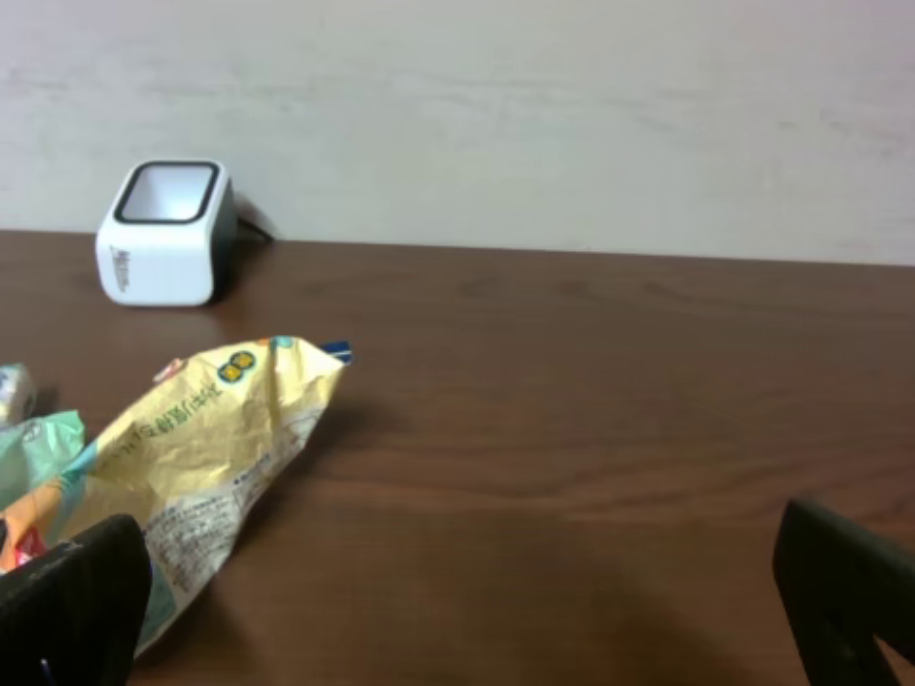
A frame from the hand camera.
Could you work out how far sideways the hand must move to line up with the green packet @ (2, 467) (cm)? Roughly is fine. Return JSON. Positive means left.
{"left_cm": 20}
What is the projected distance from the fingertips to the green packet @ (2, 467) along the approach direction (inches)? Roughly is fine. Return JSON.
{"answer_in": 6}
